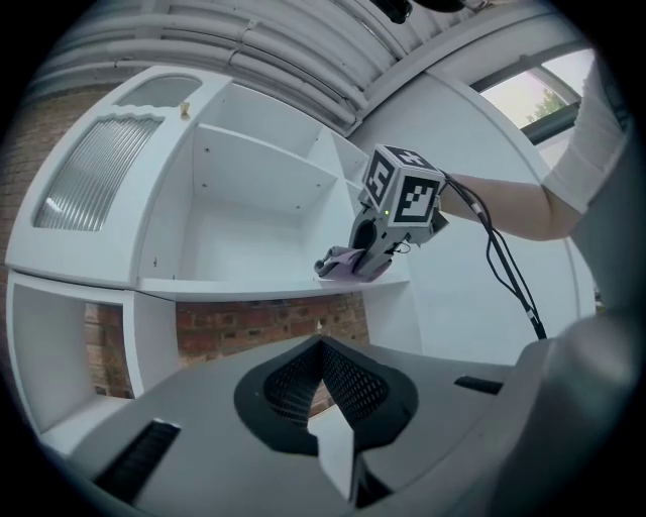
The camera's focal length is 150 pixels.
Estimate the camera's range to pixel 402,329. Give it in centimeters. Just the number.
53.4
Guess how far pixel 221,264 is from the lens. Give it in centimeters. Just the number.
38.7
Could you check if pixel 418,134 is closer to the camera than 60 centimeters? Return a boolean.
false
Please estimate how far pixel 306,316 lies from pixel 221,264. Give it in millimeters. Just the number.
366
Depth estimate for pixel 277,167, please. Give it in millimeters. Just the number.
357
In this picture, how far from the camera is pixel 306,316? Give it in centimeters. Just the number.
58.3
